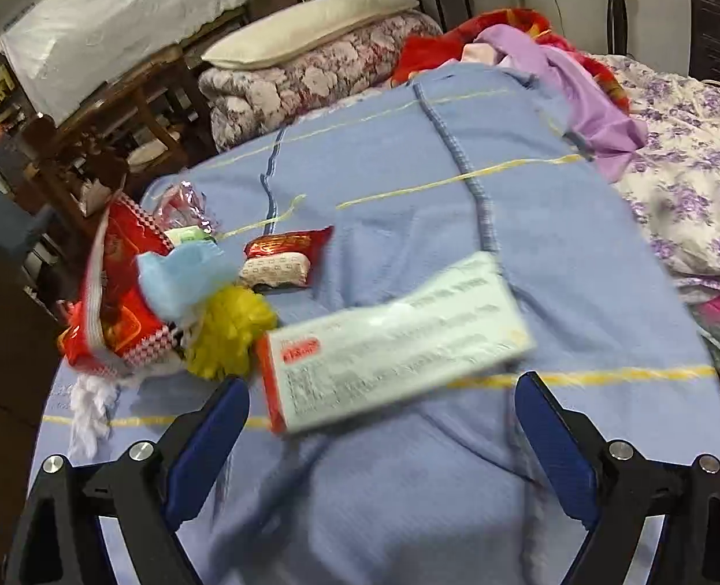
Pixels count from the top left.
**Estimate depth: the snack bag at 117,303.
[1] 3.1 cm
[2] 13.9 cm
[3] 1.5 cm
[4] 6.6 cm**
2

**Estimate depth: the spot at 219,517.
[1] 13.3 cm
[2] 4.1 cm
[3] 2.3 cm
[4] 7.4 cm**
1

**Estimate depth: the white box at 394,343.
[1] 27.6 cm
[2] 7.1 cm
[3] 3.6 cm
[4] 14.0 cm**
4

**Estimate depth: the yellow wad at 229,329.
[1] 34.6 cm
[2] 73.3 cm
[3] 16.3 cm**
3

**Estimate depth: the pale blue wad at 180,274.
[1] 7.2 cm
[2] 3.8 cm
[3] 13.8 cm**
3

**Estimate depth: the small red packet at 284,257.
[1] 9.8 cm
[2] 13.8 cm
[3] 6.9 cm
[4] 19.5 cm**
4

